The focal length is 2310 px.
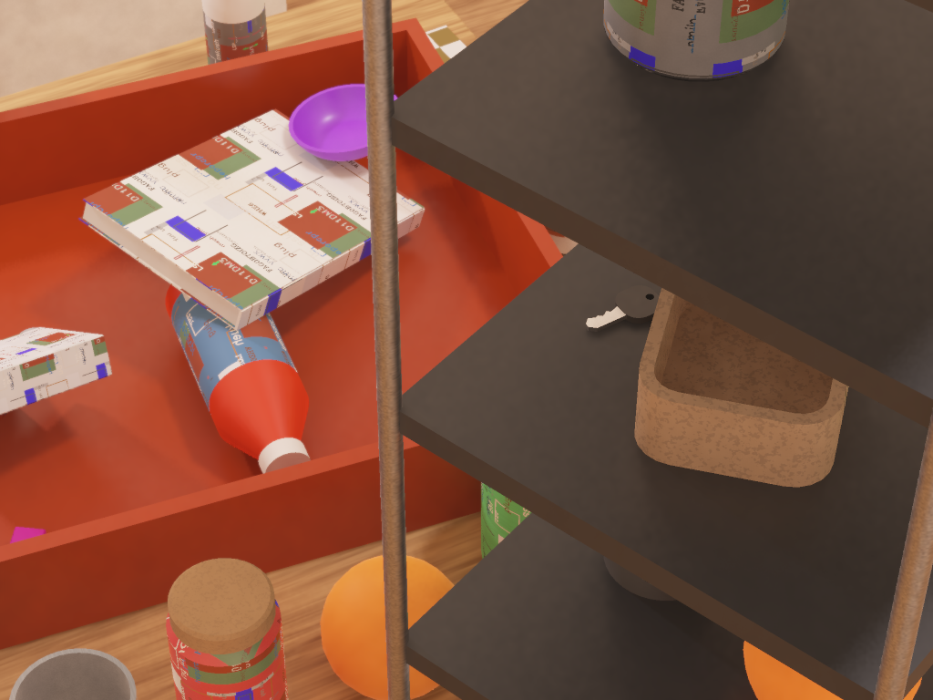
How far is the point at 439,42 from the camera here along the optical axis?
5.840 feet

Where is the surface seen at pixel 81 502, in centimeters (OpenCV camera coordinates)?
(-23.9, 9.5, 143.8)

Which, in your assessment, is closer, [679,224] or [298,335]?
[679,224]

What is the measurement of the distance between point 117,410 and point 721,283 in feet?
2.407

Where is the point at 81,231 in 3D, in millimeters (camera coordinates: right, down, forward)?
(-270, -83, 1619)

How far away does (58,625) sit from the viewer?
1.364 meters

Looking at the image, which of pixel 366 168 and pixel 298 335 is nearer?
pixel 298 335

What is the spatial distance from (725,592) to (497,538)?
0.426m

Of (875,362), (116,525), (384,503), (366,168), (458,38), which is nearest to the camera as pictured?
(875,362)

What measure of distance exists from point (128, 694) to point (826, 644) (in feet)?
1.511

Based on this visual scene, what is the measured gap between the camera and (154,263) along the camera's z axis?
1.479 meters

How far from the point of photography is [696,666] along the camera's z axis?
112.8cm

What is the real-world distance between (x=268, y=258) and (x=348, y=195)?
0.348 feet

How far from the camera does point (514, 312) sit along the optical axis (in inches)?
41.97

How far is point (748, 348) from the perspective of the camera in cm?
104.5

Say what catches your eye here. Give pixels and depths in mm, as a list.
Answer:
- book [244, 219]: 1524 mm
- bottle [244, 382]: 1429 mm

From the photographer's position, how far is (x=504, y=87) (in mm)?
918

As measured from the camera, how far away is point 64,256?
62.99 inches
